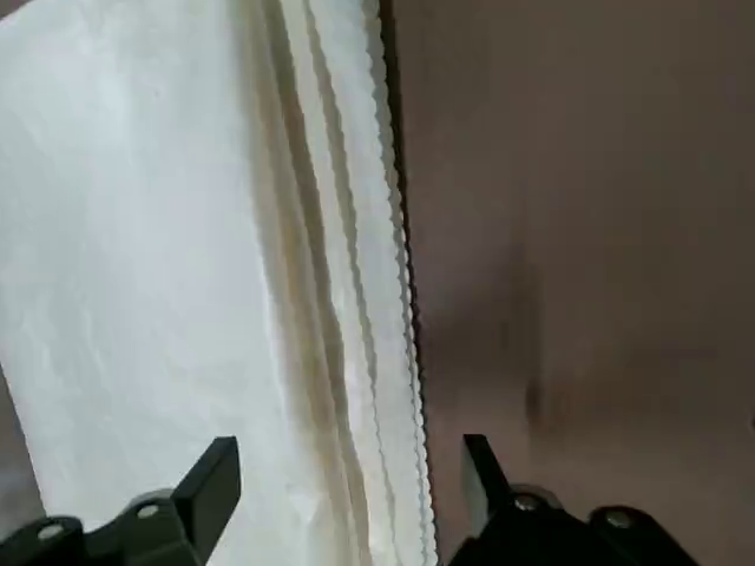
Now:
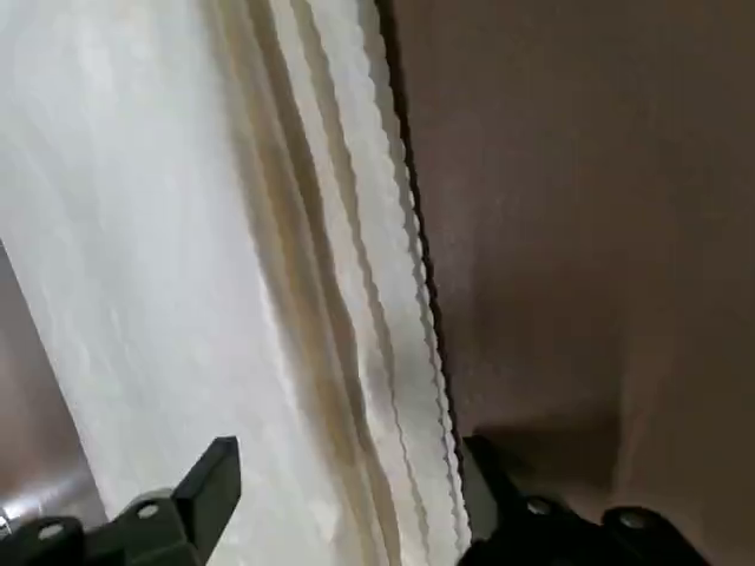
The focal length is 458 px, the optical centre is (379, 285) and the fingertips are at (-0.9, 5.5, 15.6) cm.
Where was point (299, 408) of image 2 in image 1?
[289, 410]
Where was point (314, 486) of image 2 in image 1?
[296, 480]
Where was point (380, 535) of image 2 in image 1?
[352, 522]
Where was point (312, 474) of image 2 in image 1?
[294, 468]
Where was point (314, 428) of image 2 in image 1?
[302, 426]
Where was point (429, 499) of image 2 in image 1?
[398, 487]
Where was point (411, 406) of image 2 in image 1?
[389, 408]
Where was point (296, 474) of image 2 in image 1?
[279, 468]
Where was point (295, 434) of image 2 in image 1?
[282, 432]
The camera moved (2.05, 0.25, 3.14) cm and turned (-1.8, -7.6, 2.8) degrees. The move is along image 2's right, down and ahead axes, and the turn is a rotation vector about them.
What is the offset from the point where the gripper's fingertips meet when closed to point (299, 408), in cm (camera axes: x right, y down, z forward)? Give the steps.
Same point in image 1: (289, 410)
Lens distortion: small
Corrected for the turn = (289, 410) rotated by (1.8, 7.6, -2.8) degrees = (357, 395)
Shift in x = 357 - 299 = 58 px
Pixels from centre = 357 - 379 = -22 px
Depth = (focal length · move right - pixels from centre · move ahead) / shift = (458 · 2.05 - (-22) · 3.14) / 58 = (938.9 - (-69.08)) / 58 = 1007.98 / 58 = 17.4 cm
Right of the camera = (x - centre x) · depth / focal length = (299 - 379) · 17.4 / 458 = -3.0 cm
Down from the camera = (y - centre y) · depth / focal length = (408 - 285) · 17.4 / 458 = 4.7 cm
Offset = (right, down, depth) - fingertips = (-3.0, 4.7, 17.4) - (-0.9, 5.5, 15.6) = (-2.1, -0.8, 1.8) cm
Would the fingertips close on that exact spot? no
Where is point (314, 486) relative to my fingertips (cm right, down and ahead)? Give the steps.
Same point in image 1: (296, 480)
Lens distortion: small
Corrected for the turn = (296, 480) rotated by (1.8, 7.6, -2.8) degrees = (367, 463)
Shift in x = 367 - 314 = 53 px
Pixels from centre = 367 - 379 = -12 px
Depth = (focal length · move right - pixels from centre · move ahead) / shift = (458 · 2.05 - (-12) · 3.14) / 53 = (938.9 - (-37.68)) / 53 = 976.58 / 53 = 18.4 cm
Right of the camera = (x - centre x) · depth / focal length = (314 - 379) · 18.4 / 458 = -2.6 cm
Down from the camera = (y - centre y) · depth / focal length = (486 - 285) · 18.4 / 458 = 8.1 cm
Offset = (right, down, depth) - fingertips = (-2.6, 8.1, 18.4) - (-0.9, 5.5, 15.6) = (-1.7, 2.6, 2.8) cm
Would the fingertips close on that exact spot? no
